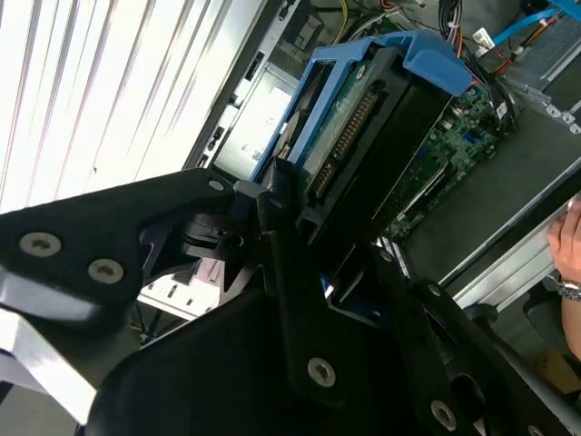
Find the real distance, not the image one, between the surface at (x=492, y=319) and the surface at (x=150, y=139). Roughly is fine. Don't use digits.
seven hundred three millimetres

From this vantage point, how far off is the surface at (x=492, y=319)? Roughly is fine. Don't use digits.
seven hundred two millimetres

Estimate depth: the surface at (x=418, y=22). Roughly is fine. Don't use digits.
four hundred twenty-three millimetres

